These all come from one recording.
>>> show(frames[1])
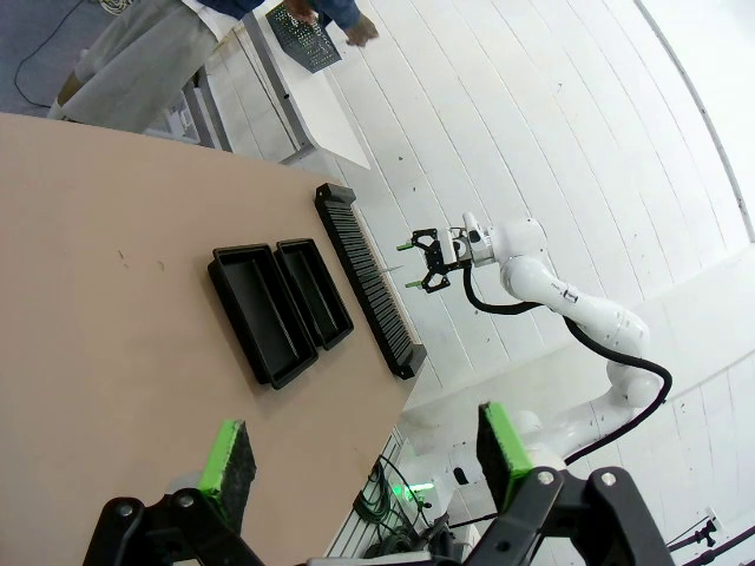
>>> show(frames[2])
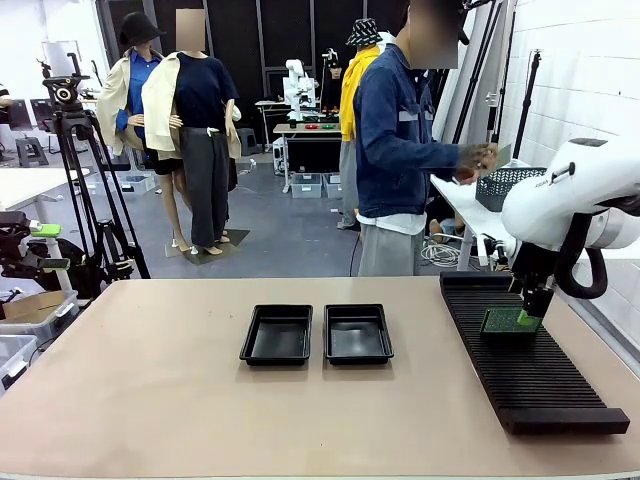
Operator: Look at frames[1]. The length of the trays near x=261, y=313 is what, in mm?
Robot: Roughly 192 mm
